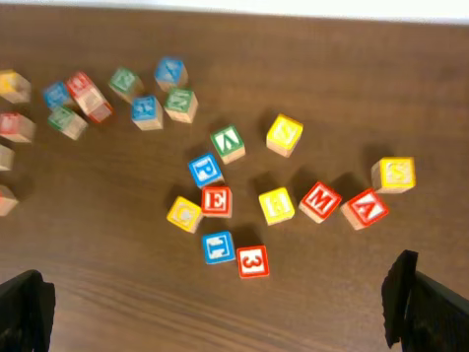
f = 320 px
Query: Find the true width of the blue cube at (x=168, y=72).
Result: about 4.0 cm
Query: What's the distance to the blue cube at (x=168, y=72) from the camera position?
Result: about 40.7 cm
